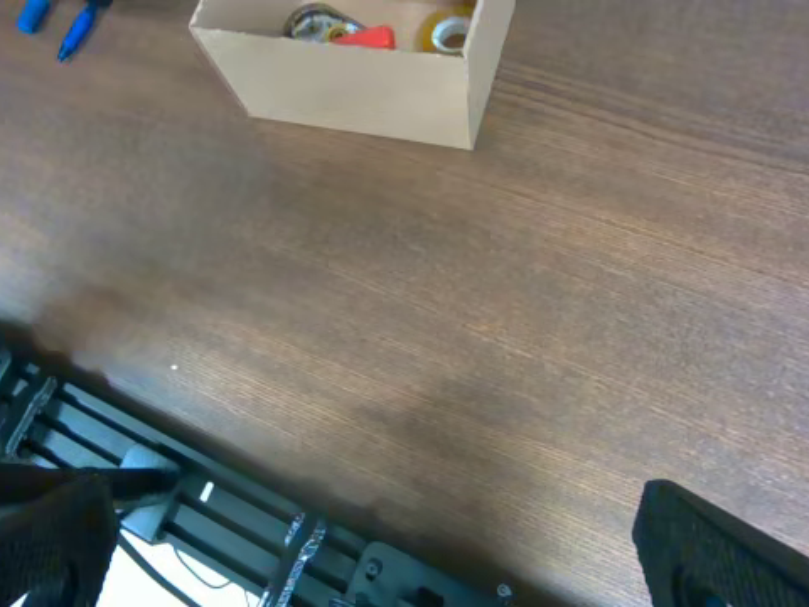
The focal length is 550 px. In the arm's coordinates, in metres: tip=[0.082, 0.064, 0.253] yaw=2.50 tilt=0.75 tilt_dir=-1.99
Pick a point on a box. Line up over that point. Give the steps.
Box: pixel (403, 93)
Where the gripper would land: (461, 478)
Offset right in the picture ~ -0.026 m
Offset up in the picture ~ 0.240 m
Picture right, in the arm's axes = (cos(yaw), sin(yaw)) = (cos(2.50), sin(2.50)) = (-0.801, 0.598)
Picture up, in the arm's axes = (-sin(yaw), cos(yaw)) = (-0.598, -0.801)
Move = offset right * picture right + offset up * picture up = -0.026 * (-0.801, 0.598) + 0.240 * (-0.598, -0.801) = (-0.123, -0.208) m
Goal = tip + move = (0.082, 0.064) + (-0.123, -0.208) = (-0.041, -0.144) m
Distance to move = sqrt((-0.123)**2 + (-0.208)**2) = 0.242 m
Lined up already (within 0.02 m)? 0.242 >= 0.02, so no
